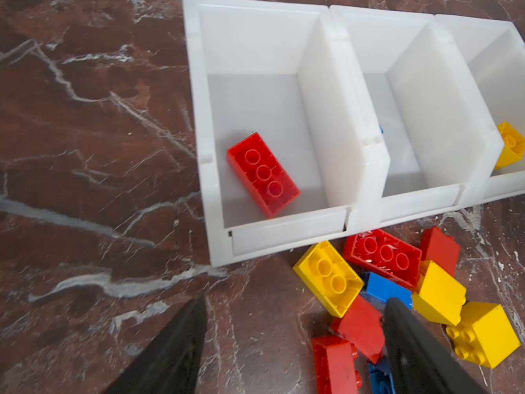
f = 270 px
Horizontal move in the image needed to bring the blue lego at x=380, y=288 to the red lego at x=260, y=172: left.
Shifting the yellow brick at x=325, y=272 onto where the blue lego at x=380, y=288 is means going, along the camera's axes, 4.3 cm right, 1.0 cm down and 0.4 cm back.
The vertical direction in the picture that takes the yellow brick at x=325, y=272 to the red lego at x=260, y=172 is up.
